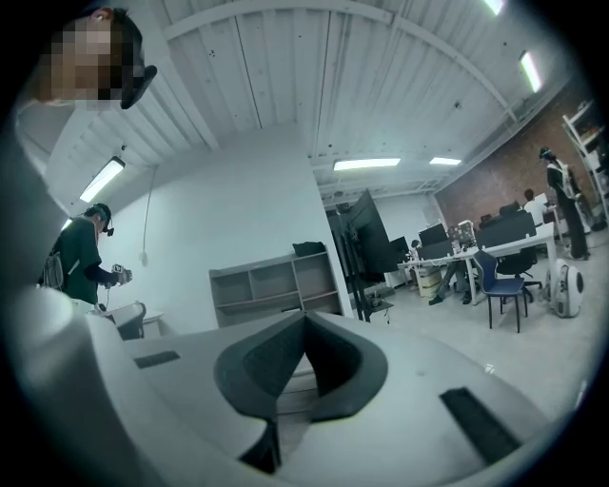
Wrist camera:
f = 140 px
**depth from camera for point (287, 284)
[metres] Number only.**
1.055

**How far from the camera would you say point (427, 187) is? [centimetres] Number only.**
375.6

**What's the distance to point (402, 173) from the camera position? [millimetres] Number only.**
3015

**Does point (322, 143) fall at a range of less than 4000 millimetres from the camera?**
yes

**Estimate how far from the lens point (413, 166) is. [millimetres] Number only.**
2774

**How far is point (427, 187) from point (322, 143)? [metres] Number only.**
4.253

